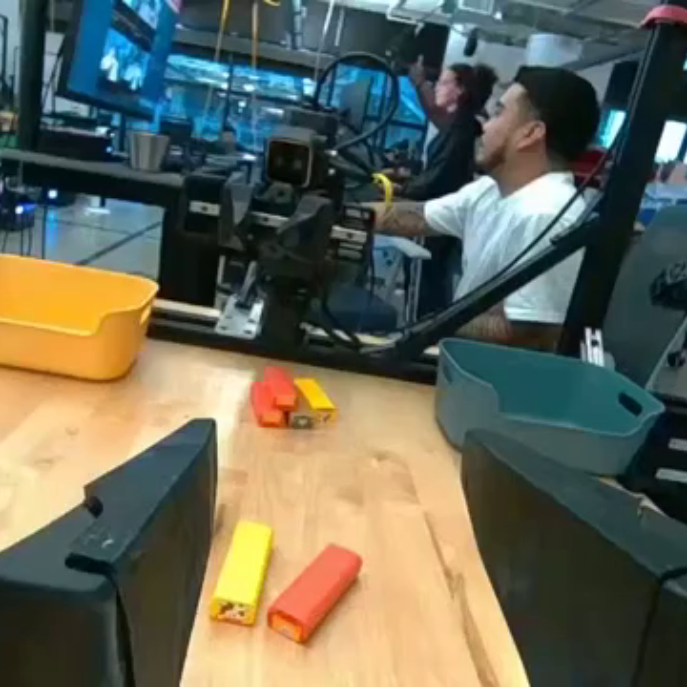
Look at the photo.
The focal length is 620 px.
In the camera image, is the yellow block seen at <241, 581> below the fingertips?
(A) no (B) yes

B

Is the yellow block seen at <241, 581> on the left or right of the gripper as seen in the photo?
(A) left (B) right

A

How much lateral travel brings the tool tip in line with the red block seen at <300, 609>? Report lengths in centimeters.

left 1.0 cm

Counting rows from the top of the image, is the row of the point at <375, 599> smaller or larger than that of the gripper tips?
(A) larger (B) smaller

A

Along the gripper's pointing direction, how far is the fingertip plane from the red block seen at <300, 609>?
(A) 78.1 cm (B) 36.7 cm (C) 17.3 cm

C

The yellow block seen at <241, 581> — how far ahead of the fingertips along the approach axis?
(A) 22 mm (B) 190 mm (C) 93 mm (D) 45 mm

B

